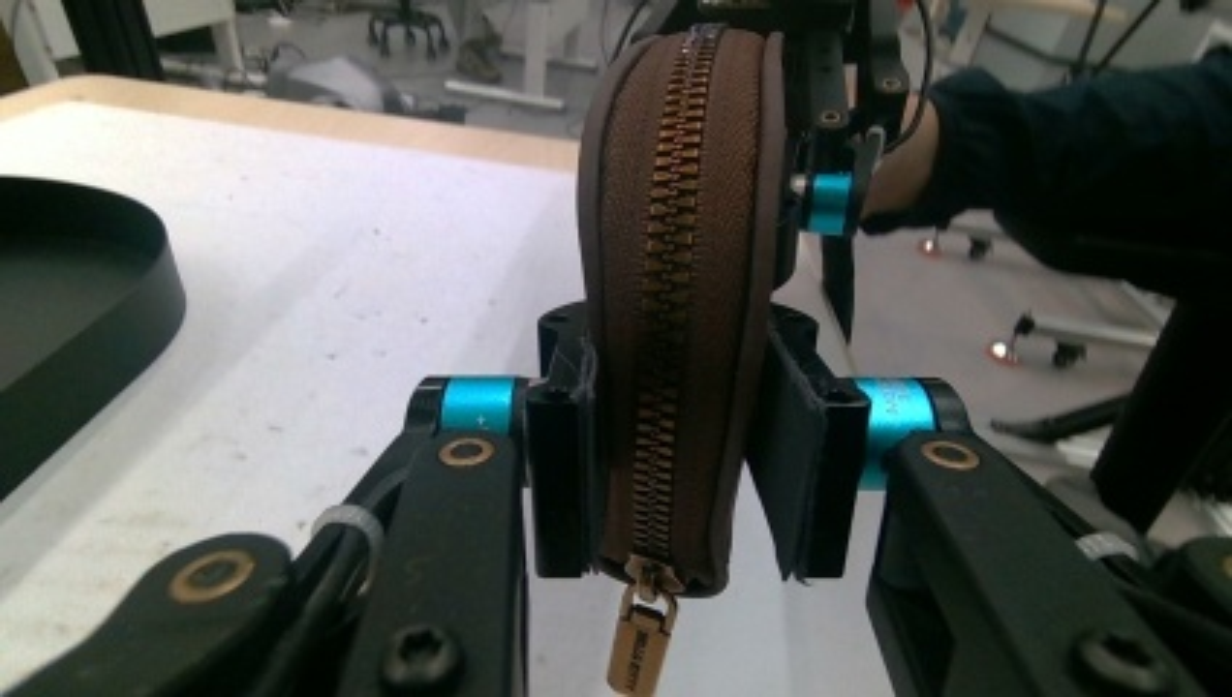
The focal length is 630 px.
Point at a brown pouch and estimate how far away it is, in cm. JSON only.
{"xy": [681, 137], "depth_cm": 8.4}
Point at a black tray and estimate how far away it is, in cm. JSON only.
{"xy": [91, 291], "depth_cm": 25.8}
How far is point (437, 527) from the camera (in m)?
0.06
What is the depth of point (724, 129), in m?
0.08
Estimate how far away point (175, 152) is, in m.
0.39
